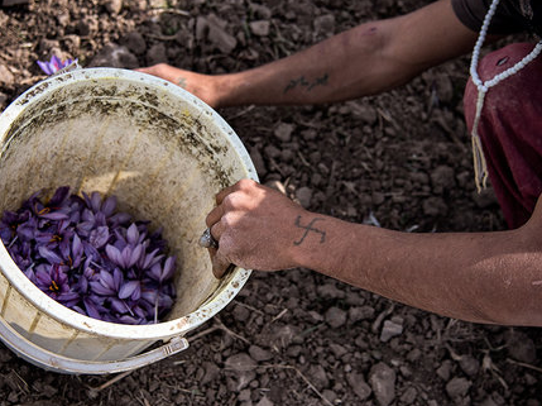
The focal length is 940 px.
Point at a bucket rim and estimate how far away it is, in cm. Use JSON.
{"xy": [12, 267], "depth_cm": 80.1}
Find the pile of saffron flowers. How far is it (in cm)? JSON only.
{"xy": [91, 257], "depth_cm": 98.2}
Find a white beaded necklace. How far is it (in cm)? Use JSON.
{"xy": [488, 84], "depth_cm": 98.0}
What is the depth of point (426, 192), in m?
1.179
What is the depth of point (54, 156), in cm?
100.5
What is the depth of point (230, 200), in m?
0.875
